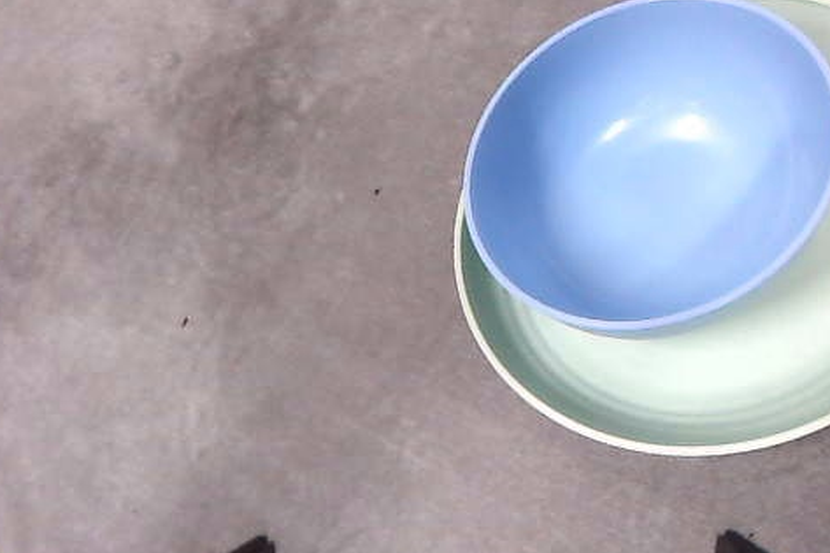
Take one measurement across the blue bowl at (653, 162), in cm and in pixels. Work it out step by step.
Physical size ≈ 13.6 cm
Opposite edges: (491, 270), (817, 52)
Apparent size = √((817 − 491)² + (270 − 52)²) = 392 px
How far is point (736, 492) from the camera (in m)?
0.294
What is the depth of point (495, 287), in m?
0.341
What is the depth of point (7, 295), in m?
0.466
